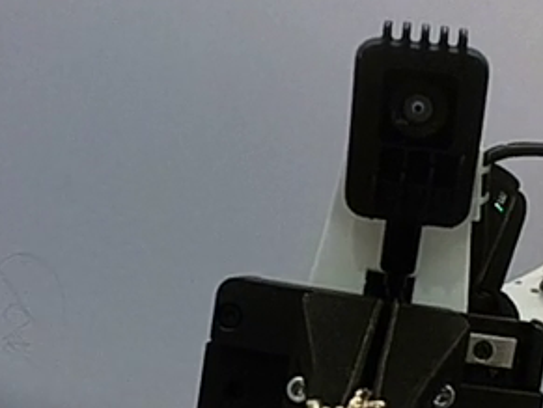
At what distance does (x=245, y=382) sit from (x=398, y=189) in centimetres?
7.3

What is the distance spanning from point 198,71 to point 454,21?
28.8cm

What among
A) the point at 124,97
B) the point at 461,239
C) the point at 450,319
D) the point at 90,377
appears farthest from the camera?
the point at 90,377

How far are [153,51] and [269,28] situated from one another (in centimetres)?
13.8

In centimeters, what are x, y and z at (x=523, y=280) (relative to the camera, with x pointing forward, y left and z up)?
(36.9, -15.7, -4.7)

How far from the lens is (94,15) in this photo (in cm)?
71.4

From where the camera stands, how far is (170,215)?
72.9 centimetres

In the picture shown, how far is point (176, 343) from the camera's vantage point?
75.1cm

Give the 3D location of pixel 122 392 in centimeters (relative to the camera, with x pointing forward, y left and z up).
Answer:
(77.5, 19.3, -24.3)

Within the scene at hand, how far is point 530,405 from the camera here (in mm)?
167

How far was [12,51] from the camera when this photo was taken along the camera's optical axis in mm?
742

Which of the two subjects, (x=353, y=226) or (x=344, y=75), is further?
(x=344, y=75)

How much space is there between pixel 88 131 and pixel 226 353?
0.60m

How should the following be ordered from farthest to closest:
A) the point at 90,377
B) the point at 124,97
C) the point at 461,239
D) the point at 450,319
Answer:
the point at 90,377 > the point at 124,97 > the point at 461,239 > the point at 450,319

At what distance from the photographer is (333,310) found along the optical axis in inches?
6.35

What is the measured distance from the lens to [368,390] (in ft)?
0.44

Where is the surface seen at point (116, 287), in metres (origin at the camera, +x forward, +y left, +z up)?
(0.756, 0.191, -0.103)

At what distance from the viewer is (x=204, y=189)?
0.72 meters

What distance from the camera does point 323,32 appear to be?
66.7 centimetres

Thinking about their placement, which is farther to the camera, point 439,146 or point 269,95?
point 269,95

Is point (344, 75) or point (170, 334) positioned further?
point (170, 334)

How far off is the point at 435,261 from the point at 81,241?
2.104 ft

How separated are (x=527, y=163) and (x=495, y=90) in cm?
8.6
